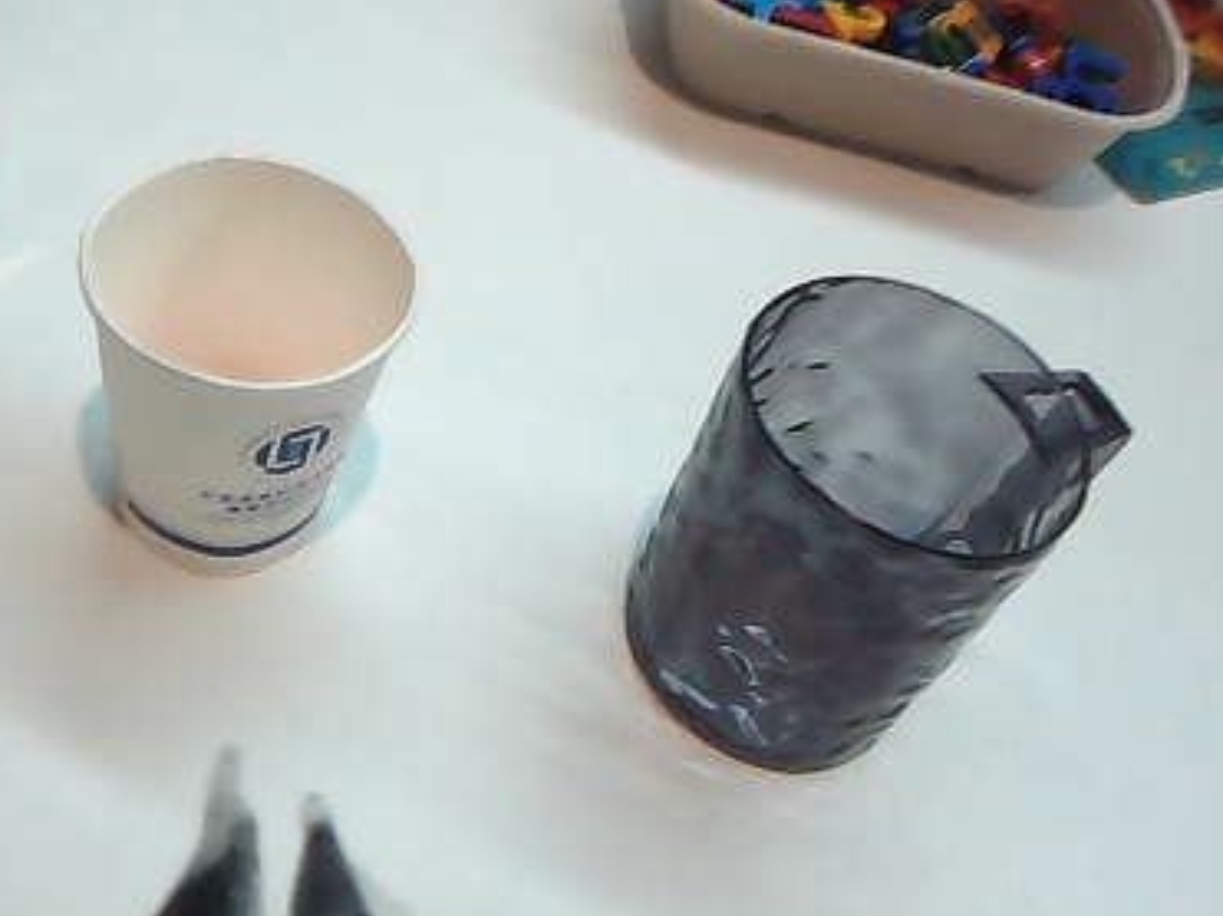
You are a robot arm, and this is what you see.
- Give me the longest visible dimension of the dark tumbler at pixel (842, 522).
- Around 4.7 in.
